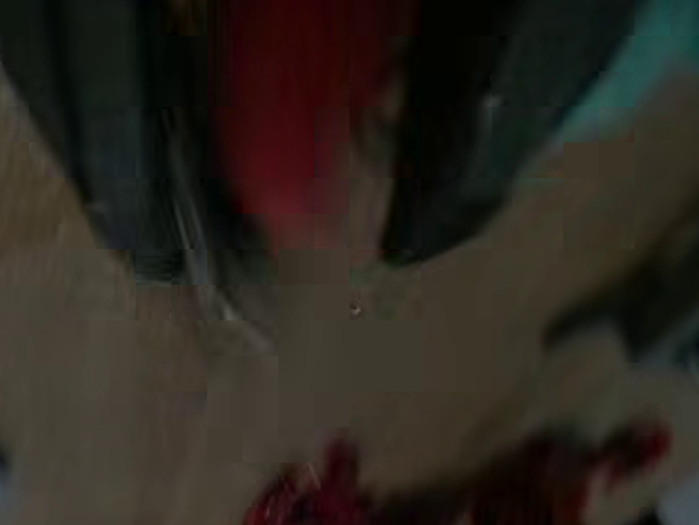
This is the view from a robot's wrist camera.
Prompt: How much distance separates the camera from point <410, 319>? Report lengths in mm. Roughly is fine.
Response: 372

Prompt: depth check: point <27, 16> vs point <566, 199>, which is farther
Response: point <566, 199>

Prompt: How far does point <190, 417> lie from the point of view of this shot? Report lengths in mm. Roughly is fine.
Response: 375

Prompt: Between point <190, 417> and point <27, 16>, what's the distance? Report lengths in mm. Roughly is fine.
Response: 323

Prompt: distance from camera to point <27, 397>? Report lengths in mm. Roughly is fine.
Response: 321

